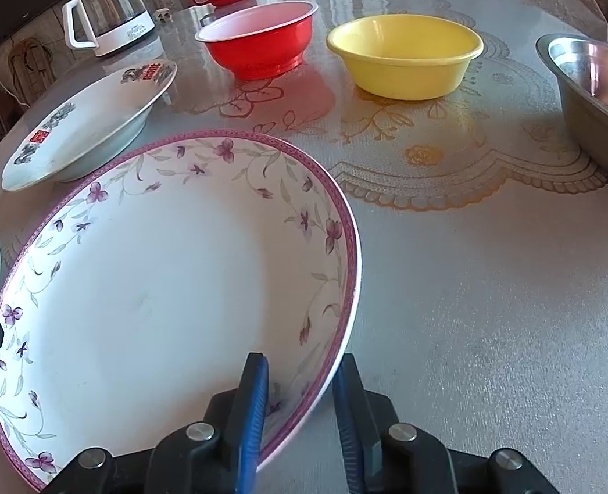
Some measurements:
Input: Am I right that the spot at pixel <446, 178> is closer to the camera than the spot at pixel <401, 262>, or not?
Output: No
Input: Estimate depth: the spot at pixel <22, 264>. (Unit: metres) No need to be exact. Answer in a sentence.
Output: The camera is 0.17m from the spot at pixel <22, 264>.
Input: The spot at pixel <110, 2> or the spot at pixel <108, 343>: which one is nearer the camera? Answer in a sentence.
Output: The closer one is the spot at pixel <108, 343>.
Input: Tell me the distance between the camera and the spot at pixel <288, 331>. (Unit: metres) No need to be exact. Tell me briefly.
Output: 0.14m.
Input: Estimate how far from the lens the spot at pixel <213, 18> is. (Unit: metres) No need to be exact. Tell me briefly.
Output: Maybe 0.54m.
